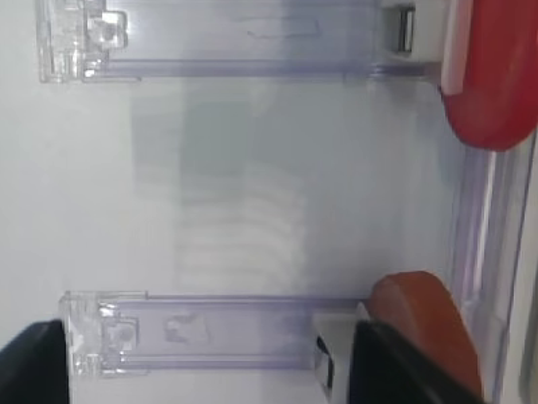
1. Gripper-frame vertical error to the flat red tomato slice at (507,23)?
0.047 m up.
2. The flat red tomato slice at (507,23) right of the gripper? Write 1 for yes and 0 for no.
1
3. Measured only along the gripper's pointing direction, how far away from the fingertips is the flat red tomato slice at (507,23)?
0.086 m.
